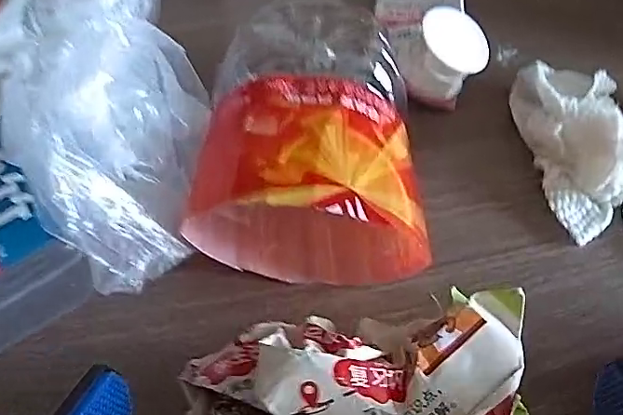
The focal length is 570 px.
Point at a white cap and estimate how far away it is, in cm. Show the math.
Location: (453, 36)
Opposite edges: (425, 12), (484, 67)
Span in pixels = √((484 - 425)² + (67 - 12)²) = 81 px
Real span ≈ 3.1 cm
Distance = focal length × real span / span in pixels = 570 × 3.1 / 81 = 21.8 cm
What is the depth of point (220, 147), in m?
0.169
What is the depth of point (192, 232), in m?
0.163
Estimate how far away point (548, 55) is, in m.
0.287
